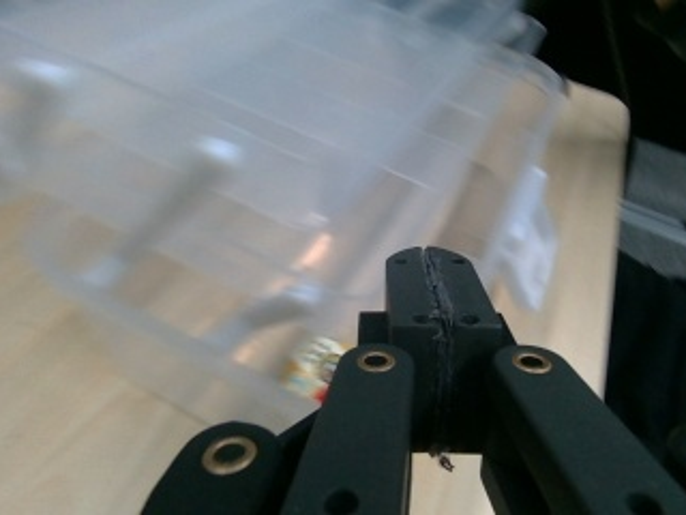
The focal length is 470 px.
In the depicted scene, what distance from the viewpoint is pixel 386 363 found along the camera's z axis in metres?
0.072

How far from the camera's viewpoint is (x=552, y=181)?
416mm

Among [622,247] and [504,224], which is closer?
[504,224]

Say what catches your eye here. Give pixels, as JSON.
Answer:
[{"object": "box", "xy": [251, 162]}]

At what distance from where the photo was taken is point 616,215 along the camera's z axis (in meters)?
0.394

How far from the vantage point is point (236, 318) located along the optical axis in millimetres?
297

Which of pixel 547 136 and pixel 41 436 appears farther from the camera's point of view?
pixel 547 136

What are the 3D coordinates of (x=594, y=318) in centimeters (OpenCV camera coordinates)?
(18.2, 4.4, 31.9)

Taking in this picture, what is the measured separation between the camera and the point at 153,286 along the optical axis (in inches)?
12.12

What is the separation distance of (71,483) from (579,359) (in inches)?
11.71

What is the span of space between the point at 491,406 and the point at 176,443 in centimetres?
21.7

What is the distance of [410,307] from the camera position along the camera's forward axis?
0.086 metres

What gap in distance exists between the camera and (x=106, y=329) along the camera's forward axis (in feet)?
0.938

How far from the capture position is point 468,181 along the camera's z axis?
0.403 m

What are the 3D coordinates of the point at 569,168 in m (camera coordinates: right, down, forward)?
(0.220, -0.086, 0.432)

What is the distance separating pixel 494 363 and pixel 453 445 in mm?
19

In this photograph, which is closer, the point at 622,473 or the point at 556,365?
the point at 622,473

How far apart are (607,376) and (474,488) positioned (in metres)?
0.196
